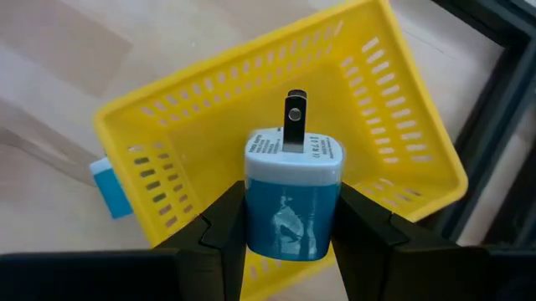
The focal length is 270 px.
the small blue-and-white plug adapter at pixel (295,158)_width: 2.9 centimeters.
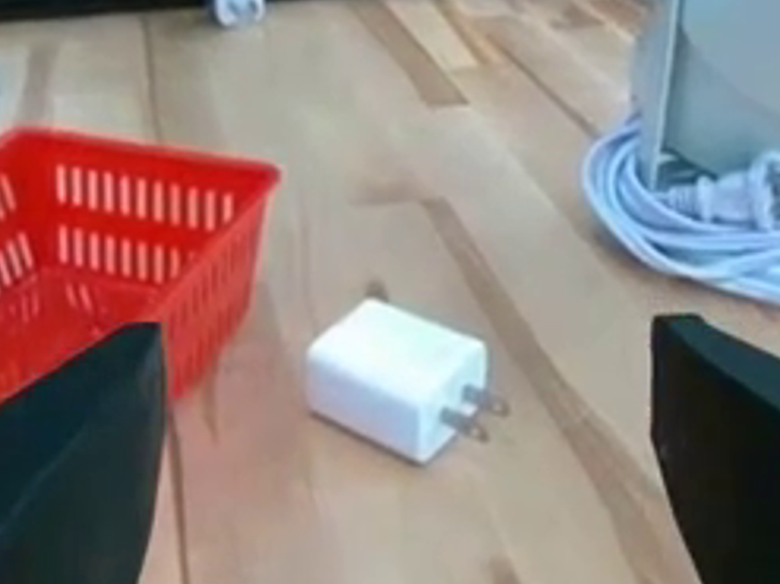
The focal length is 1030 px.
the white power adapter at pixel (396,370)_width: 5.6 centimeters.
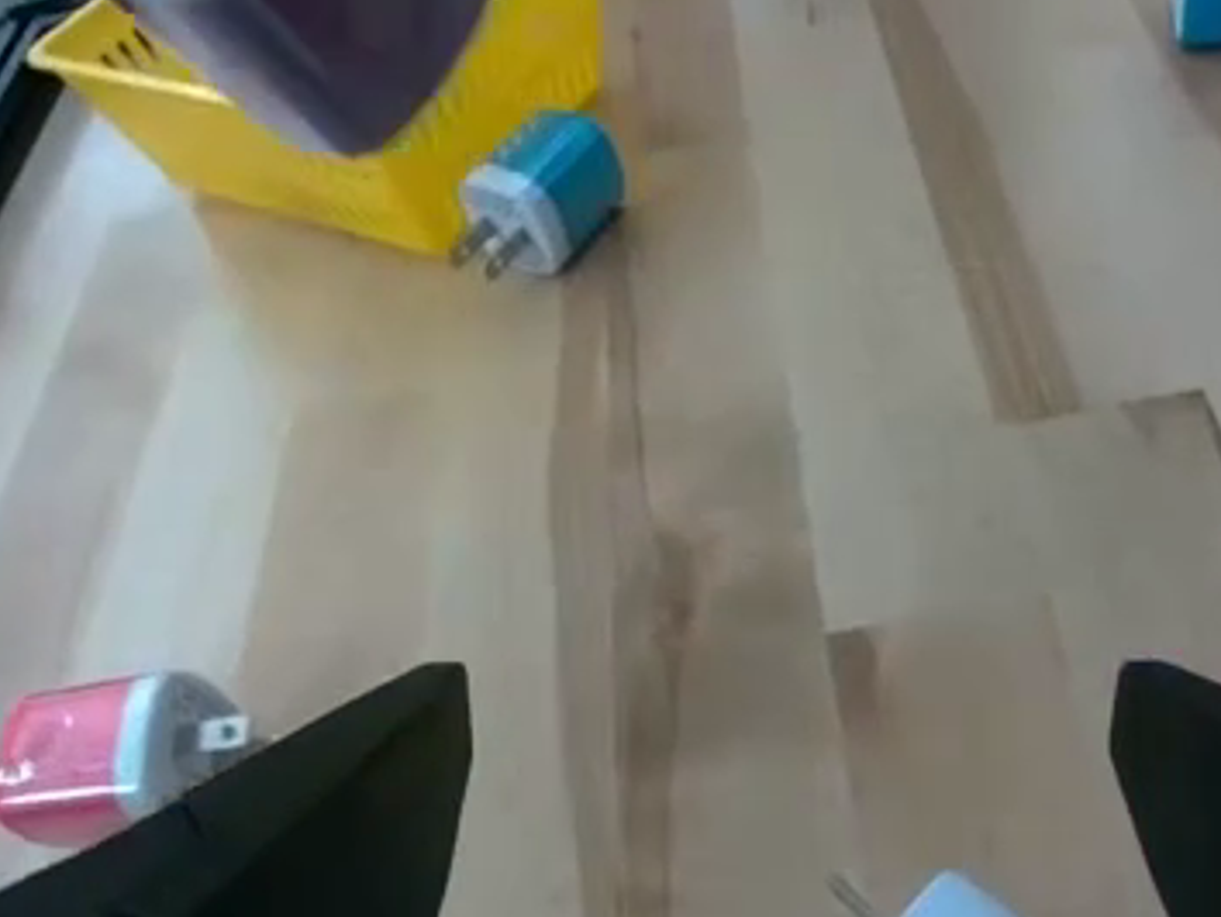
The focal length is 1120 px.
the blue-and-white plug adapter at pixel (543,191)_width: 3.2 centimeters.
